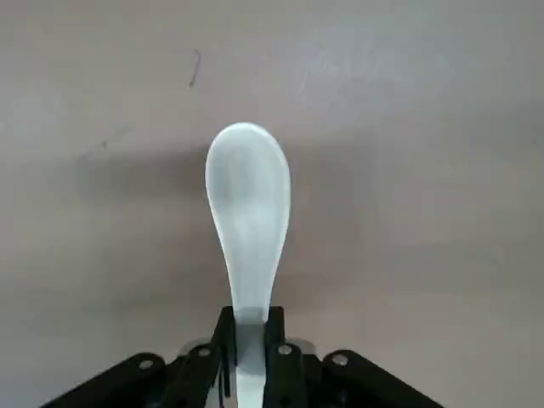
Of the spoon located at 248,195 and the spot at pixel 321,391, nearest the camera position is the spot at pixel 321,391.
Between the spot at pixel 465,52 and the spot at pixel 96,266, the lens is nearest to the spot at pixel 465,52.
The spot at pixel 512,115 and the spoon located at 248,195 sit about 0.17 m from each other.
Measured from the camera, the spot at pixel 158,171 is 0.21 m away.
